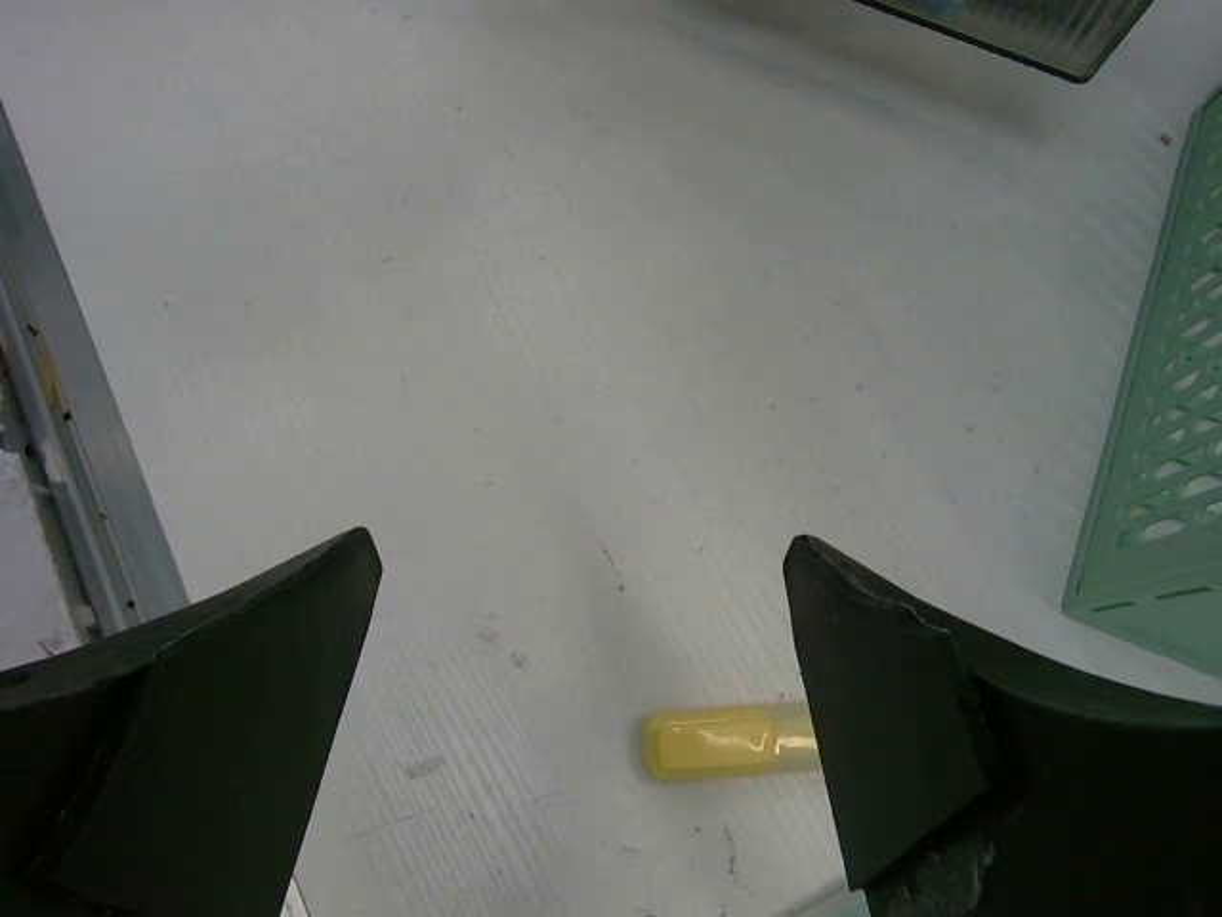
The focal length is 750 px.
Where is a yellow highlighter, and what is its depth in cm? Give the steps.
Location: (707, 744)
Endpoints: (727, 708), (732, 775)
Size in pixels = √((732 - 727)² + (775 - 708)²) = 67 px
Physical size ≈ 2.3 cm
Distance from the camera = focal length · physical size / size in pixels = 750 · 2.3 / 67 = 25.7 cm
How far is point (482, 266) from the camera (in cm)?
34.0
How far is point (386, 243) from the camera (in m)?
0.345
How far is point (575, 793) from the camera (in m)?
0.273
